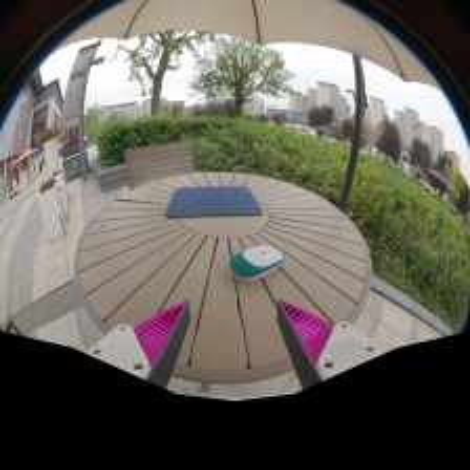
the small mouse near (x=252, y=263) how wide
(in cm) Round it.
Around 5cm
I'd like the distance from the camera to the small mouse near (x=252, y=263). (in cm) Round it.
Around 29cm
